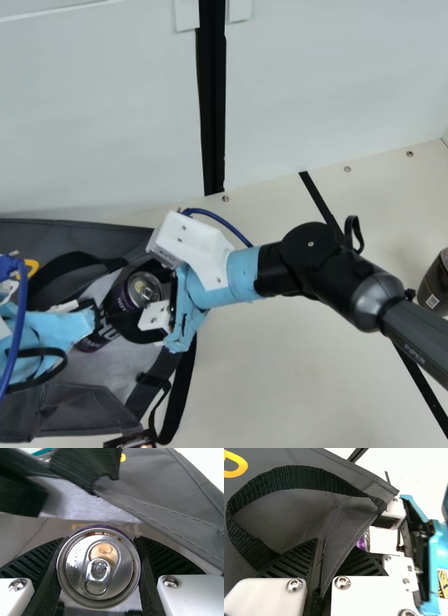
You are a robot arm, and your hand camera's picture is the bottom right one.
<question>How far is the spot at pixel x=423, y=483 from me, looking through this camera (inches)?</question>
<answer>27</answer>
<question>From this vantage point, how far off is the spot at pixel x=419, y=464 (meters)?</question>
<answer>0.55</answer>
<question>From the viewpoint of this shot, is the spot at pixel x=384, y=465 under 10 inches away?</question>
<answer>nope</answer>
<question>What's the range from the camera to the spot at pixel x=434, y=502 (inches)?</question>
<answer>27</answer>
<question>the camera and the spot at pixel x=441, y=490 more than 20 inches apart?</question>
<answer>yep</answer>
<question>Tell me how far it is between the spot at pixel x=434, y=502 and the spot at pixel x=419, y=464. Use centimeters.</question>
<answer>24</answer>
